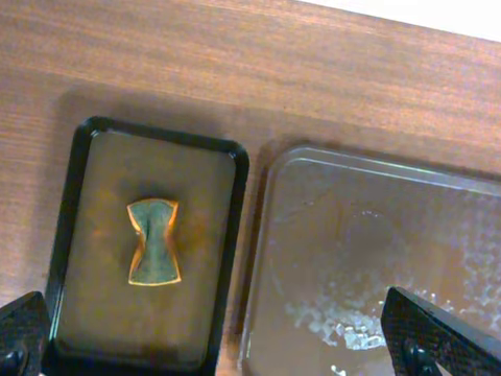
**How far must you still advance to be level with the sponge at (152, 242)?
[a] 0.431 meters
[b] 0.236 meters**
[b]

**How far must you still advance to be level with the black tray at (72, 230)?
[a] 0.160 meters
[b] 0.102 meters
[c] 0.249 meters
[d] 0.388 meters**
[c]

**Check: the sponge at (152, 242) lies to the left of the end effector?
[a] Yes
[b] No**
[a]

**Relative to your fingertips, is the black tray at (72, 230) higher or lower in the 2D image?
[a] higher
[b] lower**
[a]

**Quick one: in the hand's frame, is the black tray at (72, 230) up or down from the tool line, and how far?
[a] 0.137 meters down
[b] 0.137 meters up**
[a]

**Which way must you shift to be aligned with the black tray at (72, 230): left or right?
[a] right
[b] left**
[b]

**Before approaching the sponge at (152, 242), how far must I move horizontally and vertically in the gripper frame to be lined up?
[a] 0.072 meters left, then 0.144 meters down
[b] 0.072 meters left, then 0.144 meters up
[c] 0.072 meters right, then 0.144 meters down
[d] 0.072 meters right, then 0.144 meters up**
[a]

